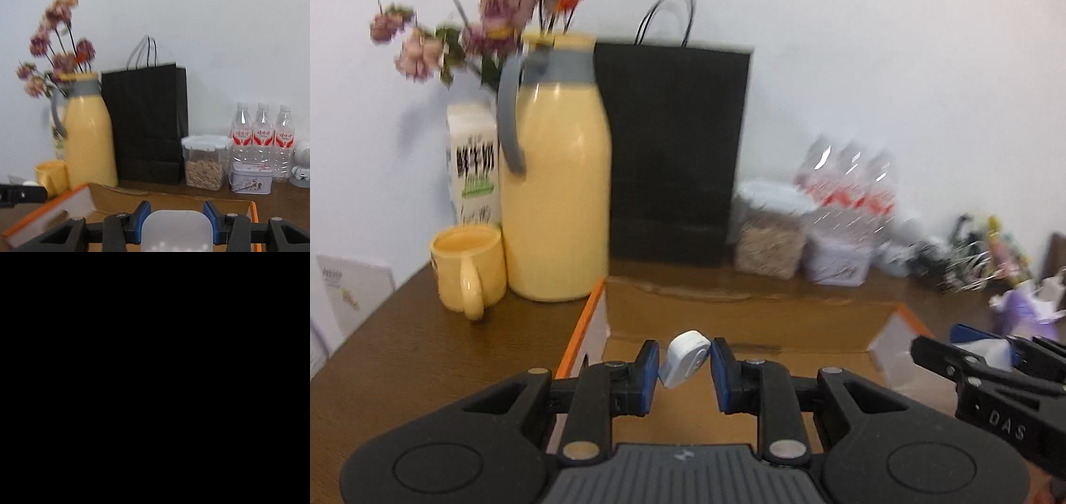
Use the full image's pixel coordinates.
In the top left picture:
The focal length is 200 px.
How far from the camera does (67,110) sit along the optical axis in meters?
0.491

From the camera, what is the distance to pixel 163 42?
628mm

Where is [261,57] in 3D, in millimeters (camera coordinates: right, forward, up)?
(305, 522, 214)

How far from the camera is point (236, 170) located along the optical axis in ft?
1.527

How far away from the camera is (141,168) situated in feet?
1.905

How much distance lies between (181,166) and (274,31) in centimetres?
49.7

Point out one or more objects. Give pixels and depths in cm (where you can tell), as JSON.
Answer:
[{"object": "tin", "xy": [252, 179], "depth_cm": 44.7}, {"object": "grain jar", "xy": [204, 161], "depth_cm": 49.0}, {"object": "translucent white bottle", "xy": [177, 233]}]

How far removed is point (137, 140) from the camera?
58.2cm

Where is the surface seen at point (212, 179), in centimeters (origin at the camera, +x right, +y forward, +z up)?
(14.3, 48.4, -13.2)

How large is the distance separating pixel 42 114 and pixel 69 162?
0.530 metres

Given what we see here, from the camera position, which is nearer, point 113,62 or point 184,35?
point 184,35

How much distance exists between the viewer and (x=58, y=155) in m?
0.613

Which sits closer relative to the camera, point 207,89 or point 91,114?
point 91,114

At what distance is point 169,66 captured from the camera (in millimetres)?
509

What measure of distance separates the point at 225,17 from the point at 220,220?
24.57 inches

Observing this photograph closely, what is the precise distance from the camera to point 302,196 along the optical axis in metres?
0.399

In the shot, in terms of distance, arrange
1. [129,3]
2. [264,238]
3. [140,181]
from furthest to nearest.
1. [129,3]
2. [140,181]
3. [264,238]

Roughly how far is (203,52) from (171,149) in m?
0.311
